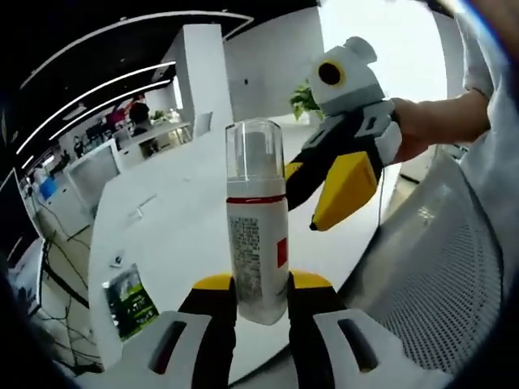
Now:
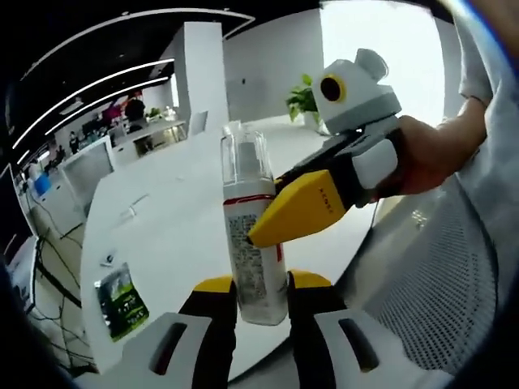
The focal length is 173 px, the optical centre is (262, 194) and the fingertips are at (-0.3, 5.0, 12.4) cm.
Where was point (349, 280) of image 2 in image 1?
[356, 281]
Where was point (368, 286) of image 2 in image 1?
[375, 286]
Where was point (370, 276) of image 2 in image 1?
[377, 276]
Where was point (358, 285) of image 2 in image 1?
[366, 285]
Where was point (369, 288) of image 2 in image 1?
[376, 287]
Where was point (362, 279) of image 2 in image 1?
[369, 279]
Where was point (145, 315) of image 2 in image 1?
[155, 315]
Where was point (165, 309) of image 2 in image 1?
[167, 308]
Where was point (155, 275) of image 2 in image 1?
[164, 276]
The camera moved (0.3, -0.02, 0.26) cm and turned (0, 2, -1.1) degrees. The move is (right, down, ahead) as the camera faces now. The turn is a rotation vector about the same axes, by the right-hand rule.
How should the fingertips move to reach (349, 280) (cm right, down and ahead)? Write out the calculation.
Same point in image 1: (356, 281)
Lens distortion: too large to triangulate
Depth by eye ≈ 23.8 cm
Right of the camera ≈ 14.6 cm
Down from the camera ≈ 14.6 cm
From the fingertips = (right, down, depth) − fingertips = (14.6, 14.6, 23.8) − (-0.3, 5.0, 12.4) = (14.9, 9.6, 11.4) cm
If I closed now, would that point be between the fingertips? no
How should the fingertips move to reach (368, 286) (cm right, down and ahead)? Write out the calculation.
Same point in image 1: (375, 286)
Lens distortion: too large to triangulate
Depth by eye ≈ 19.7 cm
Right of the camera ≈ 16.1 cm
Down from the camera ≈ 14.0 cm
From the fingertips = (right, down, depth) − fingertips = (16.1, 14.0, 19.7) − (-0.3, 5.0, 12.4) = (16.4, 9.0, 7.3) cm
If I closed now, would that point be between the fingertips? no
